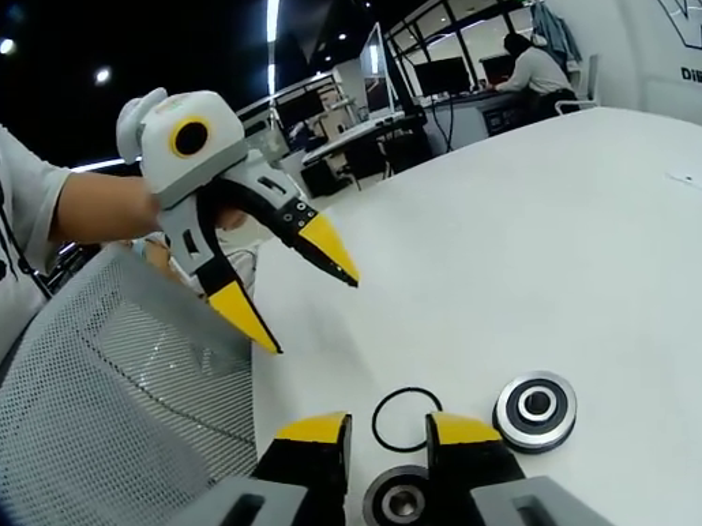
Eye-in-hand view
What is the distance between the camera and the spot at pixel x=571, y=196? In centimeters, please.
26.1 centimeters.
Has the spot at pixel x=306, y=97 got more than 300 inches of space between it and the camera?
No.
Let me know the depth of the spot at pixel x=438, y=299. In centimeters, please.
22.4 centimeters.
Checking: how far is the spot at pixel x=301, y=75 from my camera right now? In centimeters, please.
398.3 centimeters.
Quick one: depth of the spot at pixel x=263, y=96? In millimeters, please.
4146 millimeters.
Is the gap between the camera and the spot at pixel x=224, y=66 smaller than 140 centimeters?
No.
